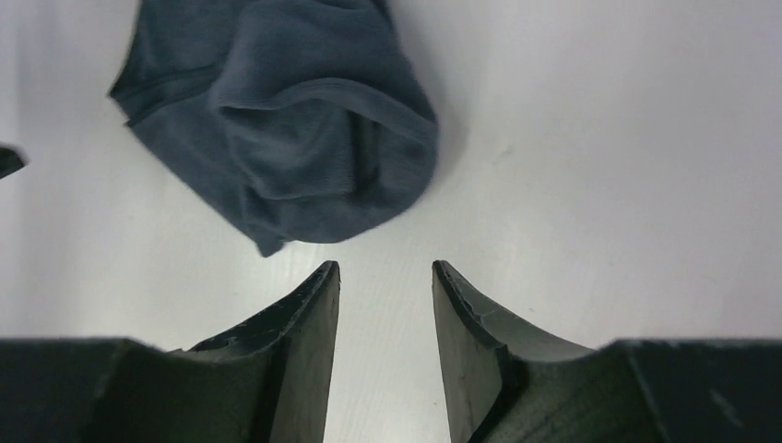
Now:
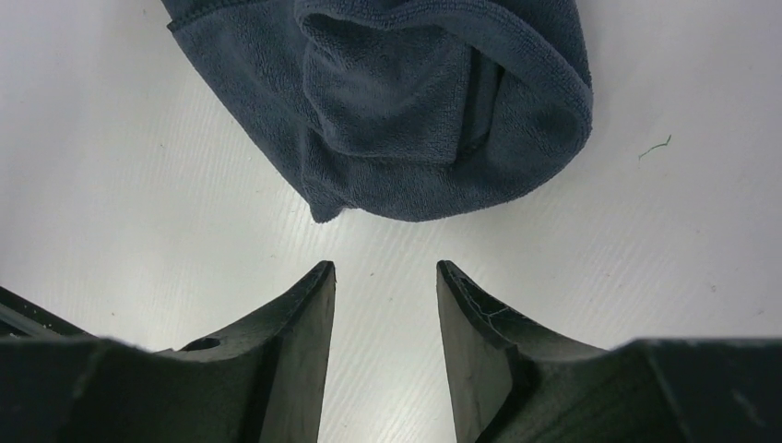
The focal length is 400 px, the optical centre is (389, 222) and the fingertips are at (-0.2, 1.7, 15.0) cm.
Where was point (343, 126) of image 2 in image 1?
[268, 178]
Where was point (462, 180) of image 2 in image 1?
[365, 204]
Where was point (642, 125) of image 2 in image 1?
[488, 141]
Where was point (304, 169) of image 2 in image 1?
[246, 216]
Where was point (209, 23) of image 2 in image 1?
[157, 117]
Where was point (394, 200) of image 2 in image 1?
[318, 228]
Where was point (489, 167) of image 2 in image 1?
[383, 190]
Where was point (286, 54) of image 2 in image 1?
[217, 132]
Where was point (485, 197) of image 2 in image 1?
[383, 214]
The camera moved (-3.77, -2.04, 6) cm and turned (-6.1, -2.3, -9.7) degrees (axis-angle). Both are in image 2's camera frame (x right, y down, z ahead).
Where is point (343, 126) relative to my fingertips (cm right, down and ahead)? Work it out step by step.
Same point in image 1: (268, 178)
Lens distortion: small
Corrected for the turn = (268, 178) rotated by (6.1, 2.3, 9.7) degrees = (296, 116)
Parallax in x = 296 - 343 = -47 px
Pixels from centre = 296 - 389 = -93 px
Depth = (focal length * move right - pixels from centre * move ahead) / parallax = (400 * (-3.77) - (-93) * 6) / (-47) = (-1508 - (-558)) / (-47) = -950 / (-47) = 20.2 cm
Right of the camera = (x - centre x) * depth / focal length = (343 - 389) * 20.2 / 400 = -2.3 cm
Down from the camera = (y - centre y) * depth / focal length = (126 - 222) * 20.2 / 400 = -4.8 cm
Offset = (right, down, depth) - fingertips = (-2.3, -4.8, 20.2) - (-0.2, 1.7, 15.0) = (-2.1, -6.5, 5.2) cm
Between the fingers? no
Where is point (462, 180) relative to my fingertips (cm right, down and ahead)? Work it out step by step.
Same point in image 1: (365, 204)
Lens distortion: small
Corrected for the turn = (365, 204) rotated by (6.1, 2.3, 9.7) degrees = (388, 159)
Parallax in x = 388 - 462 = -74 px
Pixels from centre = 388 - 389 = -1 px
Depth = (focal length * move right - pixels from centre * move ahead) / parallax = (400 * (-3.77) - (-1) * 6) / (-74) = (-1508 - (-6)) / (-74) = -1502 / (-74) = 20.3 cm
Right of the camera = (x - centre x) * depth / focal length = (462 - 389) * 20.3 / 400 = 3.7 cm
Down from the camera = (y - centre y) * depth / focal length = (180 - 222) * 20.3 / 400 = -2.1 cm
Offset = (right, down, depth) - fingertips = (3.7, -2.1, 20.3) - (-0.2, 1.7, 15.0) = (3.9, -3.8, 5.3) cm
Between the fingers? no
